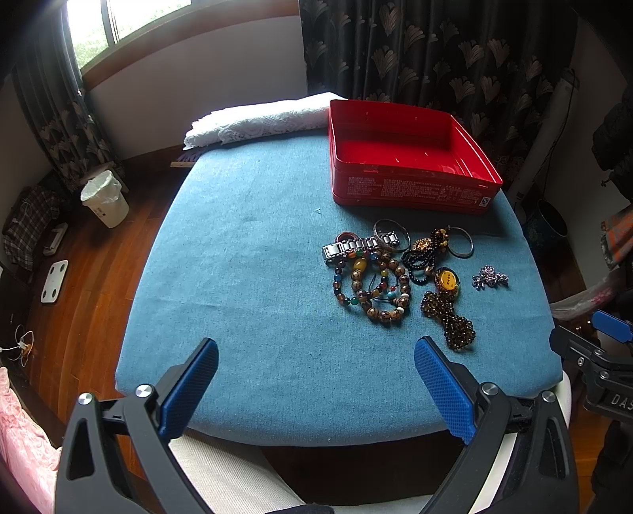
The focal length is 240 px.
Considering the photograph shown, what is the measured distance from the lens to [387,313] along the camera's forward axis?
0.225m

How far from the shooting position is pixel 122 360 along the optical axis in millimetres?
206

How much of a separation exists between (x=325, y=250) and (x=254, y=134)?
30.1 centimetres

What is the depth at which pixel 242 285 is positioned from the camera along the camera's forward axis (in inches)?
10.10

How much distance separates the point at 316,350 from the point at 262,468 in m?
0.176

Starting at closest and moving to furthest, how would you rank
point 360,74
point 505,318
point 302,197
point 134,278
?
point 505,318 → point 302,197 → point 360,74 → point 134,278

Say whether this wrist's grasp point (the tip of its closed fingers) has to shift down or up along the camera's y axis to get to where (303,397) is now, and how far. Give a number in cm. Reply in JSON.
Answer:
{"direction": "down", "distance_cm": 8.1}

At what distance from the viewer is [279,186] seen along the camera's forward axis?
0.336 meters

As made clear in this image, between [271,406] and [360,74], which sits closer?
[271,406]

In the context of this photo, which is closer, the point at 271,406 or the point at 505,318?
the point at 271,406

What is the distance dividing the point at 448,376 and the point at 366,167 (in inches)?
9.52

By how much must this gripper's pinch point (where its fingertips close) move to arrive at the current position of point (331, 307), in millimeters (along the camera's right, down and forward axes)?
(15, 4, 112)

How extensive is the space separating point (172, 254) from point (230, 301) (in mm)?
117

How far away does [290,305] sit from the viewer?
0.244m

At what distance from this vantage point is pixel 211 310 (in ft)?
0.790

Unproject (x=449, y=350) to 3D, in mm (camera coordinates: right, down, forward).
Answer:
(136, 83, 212)

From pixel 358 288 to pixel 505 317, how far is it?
0.627 ft

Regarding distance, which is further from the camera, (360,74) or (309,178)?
(360,74)

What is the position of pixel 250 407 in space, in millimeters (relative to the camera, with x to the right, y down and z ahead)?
(-61, 127, 190)

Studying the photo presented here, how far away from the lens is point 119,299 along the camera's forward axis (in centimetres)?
81.1

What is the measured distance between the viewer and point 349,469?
0.517 m

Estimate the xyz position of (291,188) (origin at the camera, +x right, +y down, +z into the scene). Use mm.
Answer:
(-36, -116, 334)

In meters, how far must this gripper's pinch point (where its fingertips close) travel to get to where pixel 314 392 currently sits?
0.102

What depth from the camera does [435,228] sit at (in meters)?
0.294

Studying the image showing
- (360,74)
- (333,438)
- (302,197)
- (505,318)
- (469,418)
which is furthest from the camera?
(360,74)

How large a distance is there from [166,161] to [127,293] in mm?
853

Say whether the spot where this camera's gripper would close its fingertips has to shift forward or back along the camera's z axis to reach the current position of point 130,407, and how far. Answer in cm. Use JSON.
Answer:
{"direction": "back", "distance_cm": 7.9}
